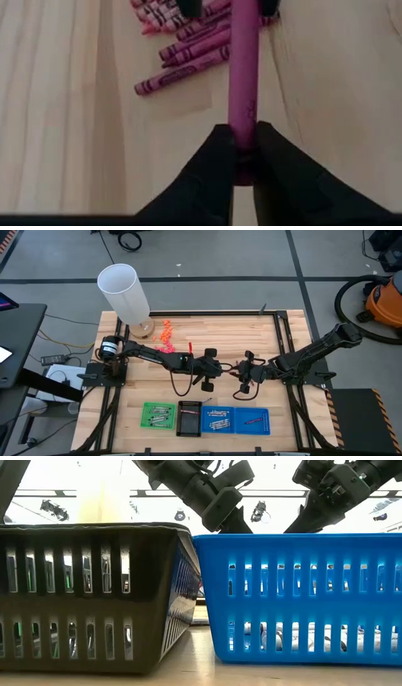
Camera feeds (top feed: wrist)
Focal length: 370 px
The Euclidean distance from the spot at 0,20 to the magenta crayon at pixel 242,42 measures 34.2cm.
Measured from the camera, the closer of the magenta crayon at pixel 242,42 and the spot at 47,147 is the magenta crayon at pixel 242,42.
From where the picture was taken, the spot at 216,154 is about 8.4cm away.
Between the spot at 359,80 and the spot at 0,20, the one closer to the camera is the spot at 359,80.
